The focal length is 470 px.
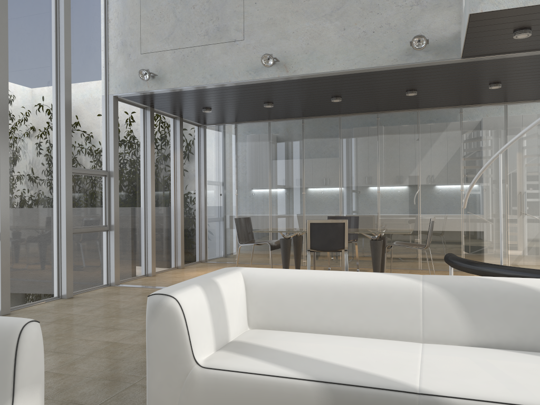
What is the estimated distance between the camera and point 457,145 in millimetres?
7627

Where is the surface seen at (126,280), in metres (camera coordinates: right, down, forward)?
(-2.14, 1.17, 6.98)

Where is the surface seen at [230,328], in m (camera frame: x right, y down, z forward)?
(-0.22, 0.71, 2.63)

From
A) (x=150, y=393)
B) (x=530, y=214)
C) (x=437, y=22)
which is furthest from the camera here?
(x=530, y=214)

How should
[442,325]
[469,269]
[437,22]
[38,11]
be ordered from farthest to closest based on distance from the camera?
1. [38,11]
2. [437,22]
3. [469,269]
4. [442,325]

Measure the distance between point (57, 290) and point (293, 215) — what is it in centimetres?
425

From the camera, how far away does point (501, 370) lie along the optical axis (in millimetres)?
2052

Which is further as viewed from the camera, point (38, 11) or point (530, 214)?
point (530, 214)

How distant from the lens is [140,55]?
643 centimetres

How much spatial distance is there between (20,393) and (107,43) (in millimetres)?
5905

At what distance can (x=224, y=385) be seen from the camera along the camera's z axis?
2.16 meters

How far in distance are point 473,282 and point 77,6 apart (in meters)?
5.89

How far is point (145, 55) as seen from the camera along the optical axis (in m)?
6.41

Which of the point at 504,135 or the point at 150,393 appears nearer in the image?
the point at 150,393

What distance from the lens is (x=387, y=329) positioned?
2.59 metres

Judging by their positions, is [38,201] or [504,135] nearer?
[38,201]

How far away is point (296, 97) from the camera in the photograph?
689 centimetres

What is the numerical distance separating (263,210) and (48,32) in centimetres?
461

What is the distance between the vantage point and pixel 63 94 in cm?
573

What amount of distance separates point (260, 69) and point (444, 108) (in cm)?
356

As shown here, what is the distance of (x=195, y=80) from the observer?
615 centimetres

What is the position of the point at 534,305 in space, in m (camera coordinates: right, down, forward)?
(1.34, 0.52, 2.37)

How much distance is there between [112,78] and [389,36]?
12.5ft
